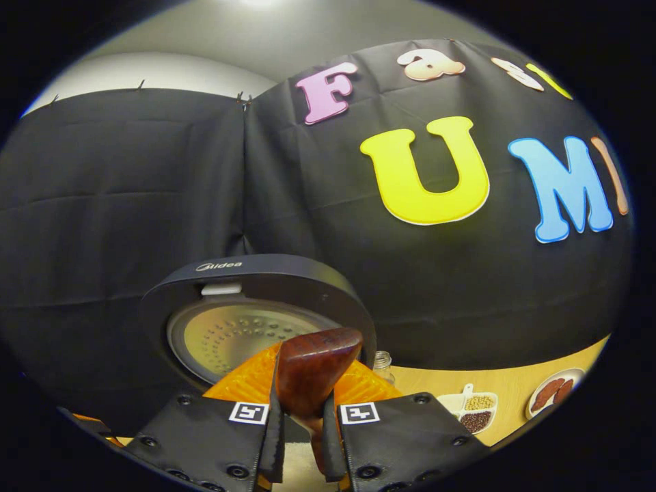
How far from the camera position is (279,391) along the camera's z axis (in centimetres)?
7.4

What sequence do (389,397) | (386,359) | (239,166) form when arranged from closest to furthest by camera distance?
(389,397) < (386,359) < (239,166)

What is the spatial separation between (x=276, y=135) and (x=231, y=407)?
868 millimetres

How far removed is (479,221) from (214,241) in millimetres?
799

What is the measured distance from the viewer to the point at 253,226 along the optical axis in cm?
74.9

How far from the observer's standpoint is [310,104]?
0.632m

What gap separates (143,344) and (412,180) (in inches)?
40.06

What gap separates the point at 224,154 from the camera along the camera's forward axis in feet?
2.501

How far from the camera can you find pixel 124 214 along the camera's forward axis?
479 mm

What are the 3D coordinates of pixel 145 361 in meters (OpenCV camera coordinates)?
(-0.657, 0.488, 0.480)

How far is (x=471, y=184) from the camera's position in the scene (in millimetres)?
403

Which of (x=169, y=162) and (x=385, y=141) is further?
(x=169, y=162)

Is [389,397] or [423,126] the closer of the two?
[389,397]

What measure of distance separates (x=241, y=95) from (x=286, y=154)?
0.662m

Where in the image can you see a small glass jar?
(383, 363)

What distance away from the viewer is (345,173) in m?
0.569

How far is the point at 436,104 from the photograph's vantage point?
1.400ft

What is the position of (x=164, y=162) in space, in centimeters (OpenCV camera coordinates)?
(-58.9, -35.7, 58.5)
